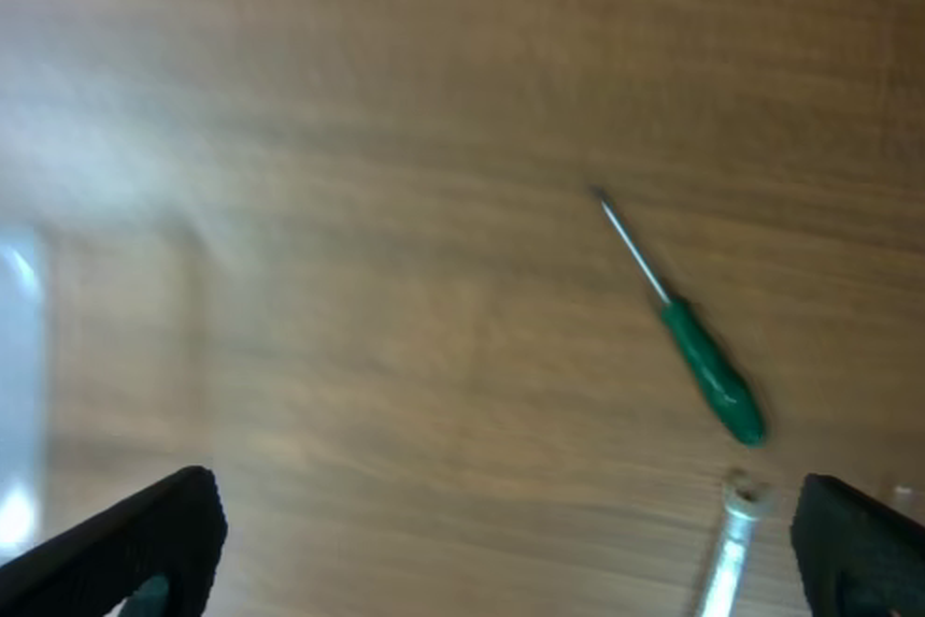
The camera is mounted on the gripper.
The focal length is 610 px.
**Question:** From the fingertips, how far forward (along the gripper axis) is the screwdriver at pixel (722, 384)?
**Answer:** approx. 155 millimetres

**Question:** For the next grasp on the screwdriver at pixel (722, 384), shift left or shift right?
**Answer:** right

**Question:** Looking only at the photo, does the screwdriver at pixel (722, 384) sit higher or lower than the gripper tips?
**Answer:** higher

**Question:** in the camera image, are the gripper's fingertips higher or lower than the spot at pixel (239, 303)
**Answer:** lower

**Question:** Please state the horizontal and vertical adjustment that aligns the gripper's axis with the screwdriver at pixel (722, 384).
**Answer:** right 95 millimetres, then down 84 millimetres

